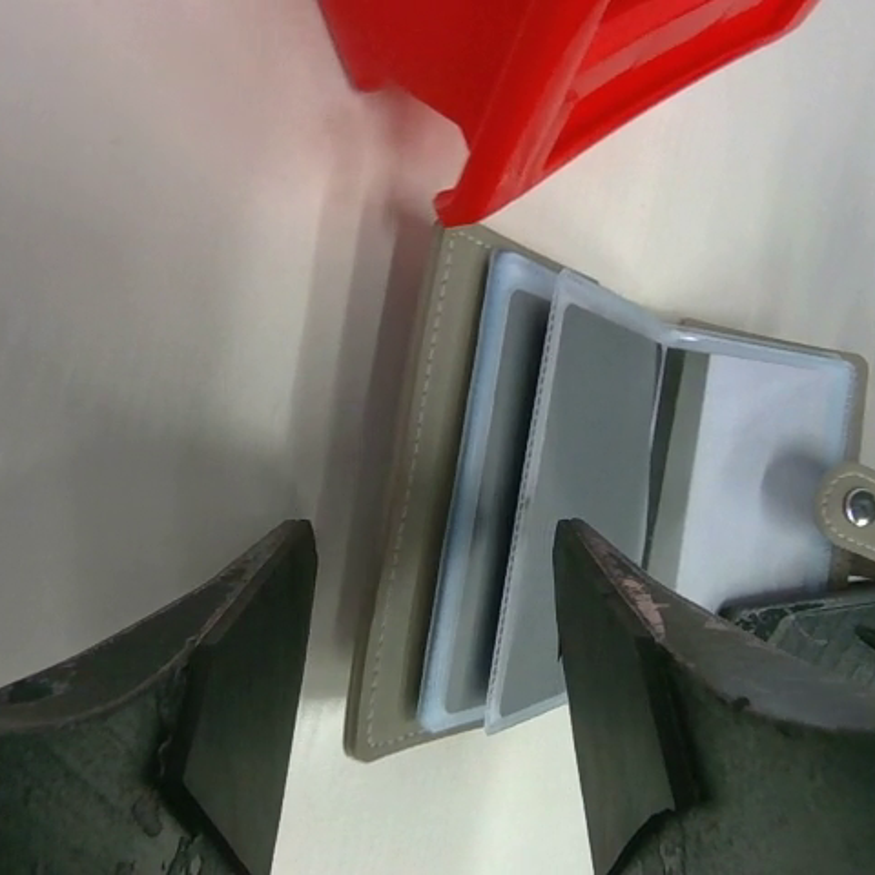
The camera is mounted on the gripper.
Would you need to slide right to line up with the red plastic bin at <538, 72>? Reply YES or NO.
YES

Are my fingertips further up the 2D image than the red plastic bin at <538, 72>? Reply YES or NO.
NO.

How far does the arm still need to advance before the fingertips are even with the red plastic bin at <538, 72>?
25 millimetres in the pointing direction.

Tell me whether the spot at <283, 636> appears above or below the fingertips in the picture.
In the picture, the spot at <283, 636> is below the fingertips.

